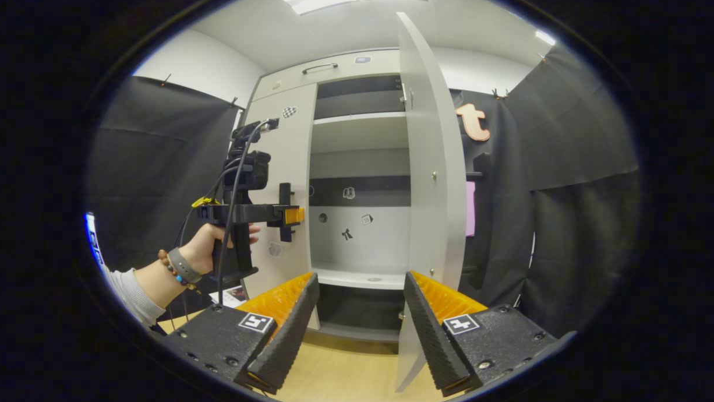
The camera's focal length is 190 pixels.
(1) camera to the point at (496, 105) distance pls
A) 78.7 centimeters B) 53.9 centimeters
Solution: A)
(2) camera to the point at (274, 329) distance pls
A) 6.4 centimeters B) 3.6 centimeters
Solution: A)
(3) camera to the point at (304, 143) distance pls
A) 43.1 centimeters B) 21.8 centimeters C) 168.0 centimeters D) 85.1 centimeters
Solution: A)
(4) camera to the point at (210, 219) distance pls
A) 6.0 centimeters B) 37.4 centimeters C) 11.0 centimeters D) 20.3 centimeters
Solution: D)
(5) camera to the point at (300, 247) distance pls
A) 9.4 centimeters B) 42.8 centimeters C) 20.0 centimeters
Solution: B)
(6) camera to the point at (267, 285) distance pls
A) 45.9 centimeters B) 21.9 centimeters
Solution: A)
